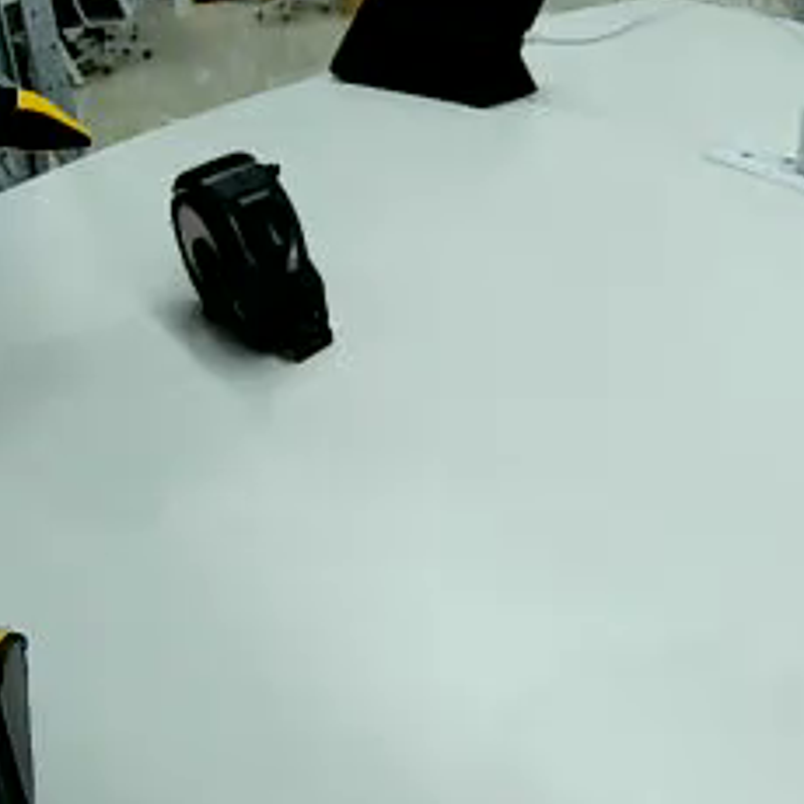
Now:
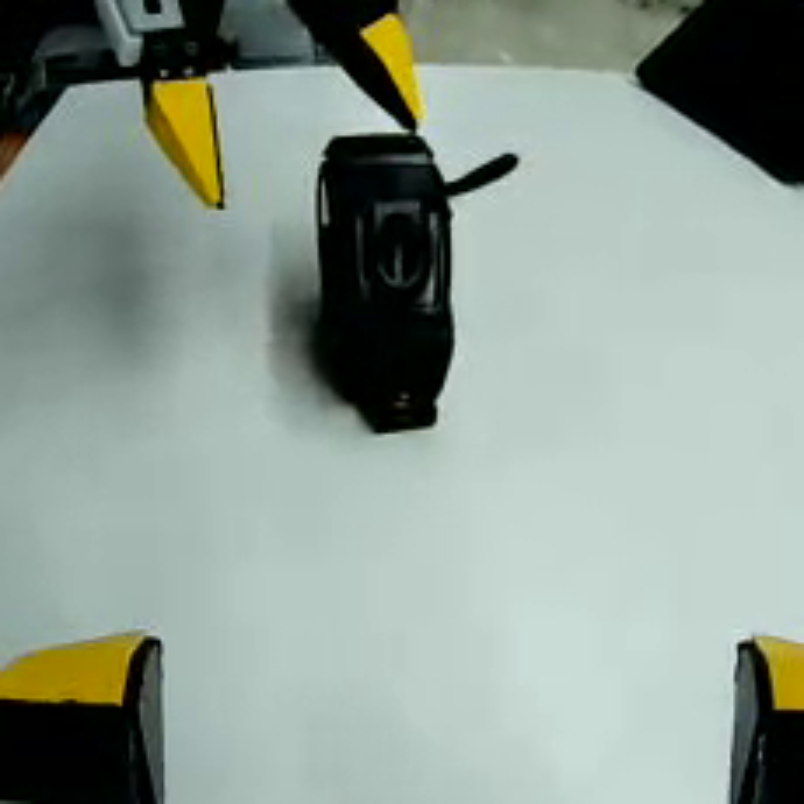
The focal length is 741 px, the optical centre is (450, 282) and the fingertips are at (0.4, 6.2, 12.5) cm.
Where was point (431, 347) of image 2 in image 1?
[311, 288]
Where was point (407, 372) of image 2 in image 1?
[301, 308]
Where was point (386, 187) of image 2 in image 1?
[240, 187]
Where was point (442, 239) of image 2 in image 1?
[289, 208]
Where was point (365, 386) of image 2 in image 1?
[276, 330]
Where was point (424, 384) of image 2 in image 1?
[318, 313]
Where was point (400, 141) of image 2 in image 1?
[231, 158]
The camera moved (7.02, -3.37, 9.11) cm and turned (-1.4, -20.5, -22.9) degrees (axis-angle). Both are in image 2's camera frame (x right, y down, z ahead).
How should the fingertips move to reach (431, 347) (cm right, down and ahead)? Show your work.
Match in image 1: (311, 288)
Lens distortion: small
Corrected for the turn = (311, 288) rotated by (1.4, 20.5, 22.9) degrees = (584, 269)
Shift in x = 584 - 431 = 153 px
Pixels from centre = 584 - 450 = 134 px
Depth = (focal length * move right - pixels from centre * move ahead) / shift = (741 * 7.02 - 134 * 9.11) / 153 = (5201.82 - 1220.74) / 153 = 3981.08 / 153 = 26.0 cm
Right of the camera = (x - centre x) * depth / focal length = (431 - 450) * 26.0 / 741 = -0.7 cm
Down from the camera = (y - centre y) * depth / focal length = (347 - 282) * 26.0 / 741 = 2.3 cm
From the fingertips = (right, down, depth) - fingertips = (-0.7, 2.3, 26.0) - (0.4, 6.2, 12.5) = (-1.1, -3.9, 13.5) cm
Between the fingers? no
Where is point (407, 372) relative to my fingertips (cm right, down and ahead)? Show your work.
Match in image 1: (301, 308)
Lens distortion: small
Corrected for the turn = (301, 308) rotated by (1.4, 20.5, 22.9) degrees = (567, 283)
Shift in x = 567 - 407 = 160 px
Pixels from centre = 567 - 450 = 117 px
Depth = (focal length * move right - pixels from centre * move ahead) / shift = (741 * 7.02 - 117 * 9.11) / 160 = (5201.82 - 1065.87) / 160 = 4135.95 / 160 = 25.8 cm
Right of the camera = (x - centre x) * depth / focal length = (407 - 450) * 25.8 / 741 = -1.5 cm
Down from the camera = (y - centre y) * depth / focal length = (372 - 282) * 25.8 / 741 = 3.1 cm
From the fingertips = (right, down, depth) - fingertips = (-1.5, 3.1, 25.8) - (0.4, 6.2, 12.5) = (-1.9, -3.1, 13.3) cm
Between the fingers? no
